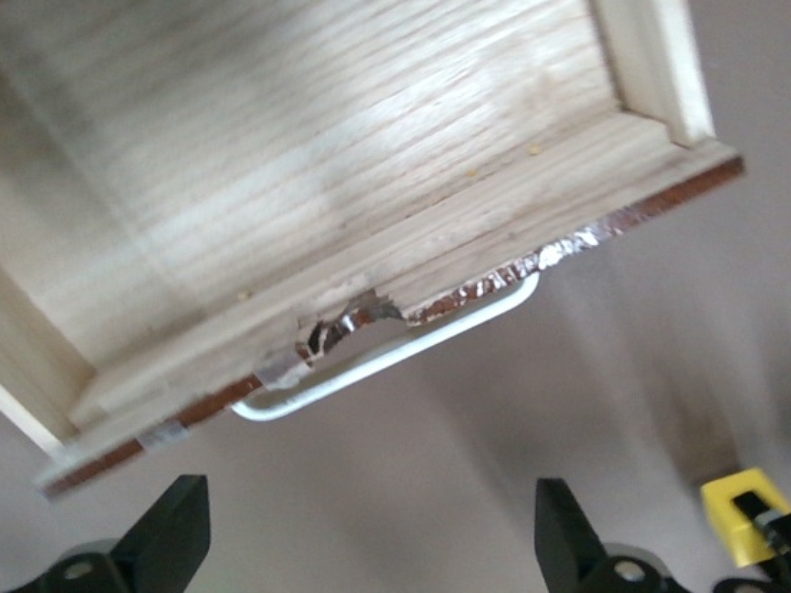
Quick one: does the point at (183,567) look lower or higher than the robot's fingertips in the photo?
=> lower
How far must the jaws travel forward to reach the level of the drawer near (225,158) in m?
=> around 0.155m
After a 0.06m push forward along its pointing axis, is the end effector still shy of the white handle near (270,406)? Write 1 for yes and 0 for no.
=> 1
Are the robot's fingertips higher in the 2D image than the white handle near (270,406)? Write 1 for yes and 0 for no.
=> 0
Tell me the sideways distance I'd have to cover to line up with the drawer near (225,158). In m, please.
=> left 0.091m
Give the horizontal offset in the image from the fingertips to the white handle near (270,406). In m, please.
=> left 0.066m
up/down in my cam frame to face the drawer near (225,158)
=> up
